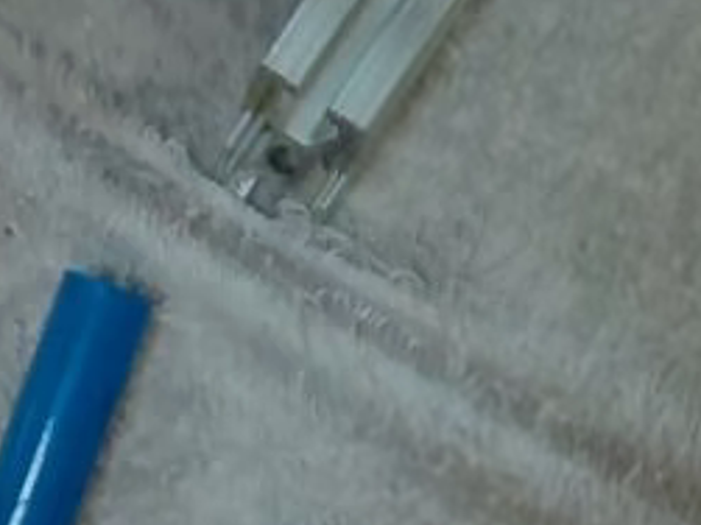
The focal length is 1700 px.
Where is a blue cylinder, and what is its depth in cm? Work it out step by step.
Location: (96, 325)
Edges: (10, 424), (99, 456)
Size in the image = sqrt((99 - 10)^2 + (456 - 424)^2) = 95 px
Actual size: about 1.8 cm
Distance = focal length * actual size / size in the image = 1700 * 1.8 / 95 = 32.2 cm
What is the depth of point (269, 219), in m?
0.346
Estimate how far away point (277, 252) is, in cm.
34.7
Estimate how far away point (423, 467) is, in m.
0.350
